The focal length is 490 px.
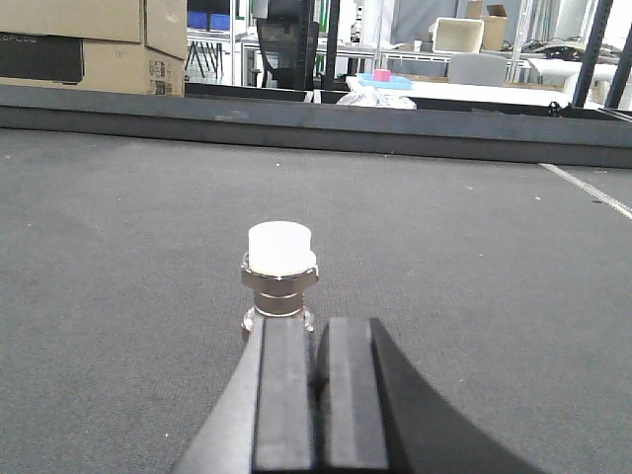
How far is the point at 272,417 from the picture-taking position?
0.08 m

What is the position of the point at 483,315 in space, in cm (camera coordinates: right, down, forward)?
(14.0, 7.9, 41.0)

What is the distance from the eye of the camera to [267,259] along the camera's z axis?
317 mm

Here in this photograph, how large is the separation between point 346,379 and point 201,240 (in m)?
0.43

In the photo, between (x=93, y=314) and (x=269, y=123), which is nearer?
(x=93, y=314)

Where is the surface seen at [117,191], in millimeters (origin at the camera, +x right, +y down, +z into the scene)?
(-252, -38, 623)

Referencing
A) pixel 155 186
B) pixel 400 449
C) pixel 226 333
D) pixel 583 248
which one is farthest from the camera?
pixel 155 186

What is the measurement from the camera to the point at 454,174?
77.8 centimetres

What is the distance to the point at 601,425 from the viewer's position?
0.993ft

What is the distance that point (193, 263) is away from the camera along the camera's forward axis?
454mm

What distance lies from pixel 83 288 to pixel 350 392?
37.5cm

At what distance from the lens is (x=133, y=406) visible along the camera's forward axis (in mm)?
290

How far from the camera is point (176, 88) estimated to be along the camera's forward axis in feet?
3.59

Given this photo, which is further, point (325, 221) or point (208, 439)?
point (325, 221)

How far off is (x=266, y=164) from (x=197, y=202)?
0.719 ft

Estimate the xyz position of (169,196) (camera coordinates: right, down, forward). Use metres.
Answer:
(-0.184, -0.032, 0.618)

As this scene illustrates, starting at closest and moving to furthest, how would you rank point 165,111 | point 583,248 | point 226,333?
1. point 226,333
2. point 583,248
3. point 165,111

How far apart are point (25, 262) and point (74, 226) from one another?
85 millimetres

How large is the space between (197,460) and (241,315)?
1.043ft

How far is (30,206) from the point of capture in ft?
1.85

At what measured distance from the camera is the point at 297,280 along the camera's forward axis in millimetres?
317

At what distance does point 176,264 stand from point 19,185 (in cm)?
31.9

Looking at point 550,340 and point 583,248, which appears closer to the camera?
point 550,340
